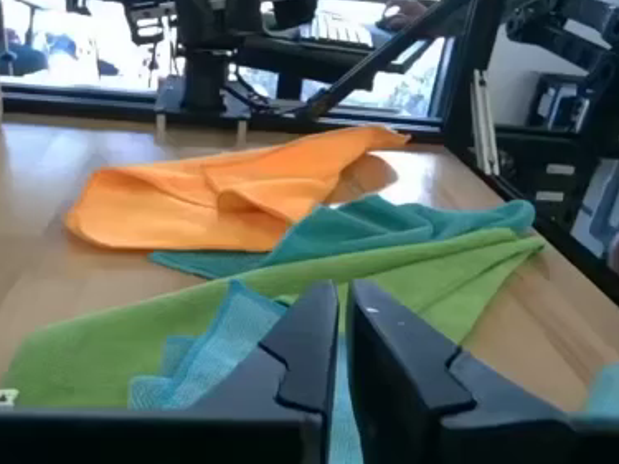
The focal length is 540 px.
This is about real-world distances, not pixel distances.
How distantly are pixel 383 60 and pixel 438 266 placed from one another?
382 millimetres

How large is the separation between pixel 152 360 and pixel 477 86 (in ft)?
1.973

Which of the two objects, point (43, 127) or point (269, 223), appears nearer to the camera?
point (269, 223)

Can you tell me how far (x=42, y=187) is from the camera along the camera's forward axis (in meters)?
0.494

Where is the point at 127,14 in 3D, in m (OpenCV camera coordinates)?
(-0.180, -0.216, 0.514)

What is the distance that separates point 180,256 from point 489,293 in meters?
0.245

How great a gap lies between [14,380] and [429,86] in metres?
0.715

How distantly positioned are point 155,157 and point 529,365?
435mm

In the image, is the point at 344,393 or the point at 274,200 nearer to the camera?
the point at 344,393

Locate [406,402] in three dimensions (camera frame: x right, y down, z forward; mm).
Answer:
(12, 22, 69)

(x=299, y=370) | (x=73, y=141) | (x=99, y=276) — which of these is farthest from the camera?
(x=73, y=141)

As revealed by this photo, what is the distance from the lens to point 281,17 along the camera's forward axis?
550mm

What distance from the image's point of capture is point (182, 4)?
508 mm

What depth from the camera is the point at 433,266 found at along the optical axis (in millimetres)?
436

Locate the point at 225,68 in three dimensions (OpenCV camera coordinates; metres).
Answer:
(-0.113, -0.218, 0.702)

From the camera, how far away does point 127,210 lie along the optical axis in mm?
465

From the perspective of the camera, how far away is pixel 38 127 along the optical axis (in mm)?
638

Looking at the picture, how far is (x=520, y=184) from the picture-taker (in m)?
0.833

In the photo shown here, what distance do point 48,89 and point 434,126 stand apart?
1.827ft

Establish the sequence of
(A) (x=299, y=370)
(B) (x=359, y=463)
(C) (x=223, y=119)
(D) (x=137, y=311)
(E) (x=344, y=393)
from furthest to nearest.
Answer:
1. (C) (x=223, y=119)
2. (D) (x=137, y=311)
3. (E) (x=344, y=393)
4. (B) (x=359, y=463)
5. (A) (x=299, y=370)

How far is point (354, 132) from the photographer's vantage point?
656 millimetres

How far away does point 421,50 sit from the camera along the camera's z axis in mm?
740

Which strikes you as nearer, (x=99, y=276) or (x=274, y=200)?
(x=99, y=276)
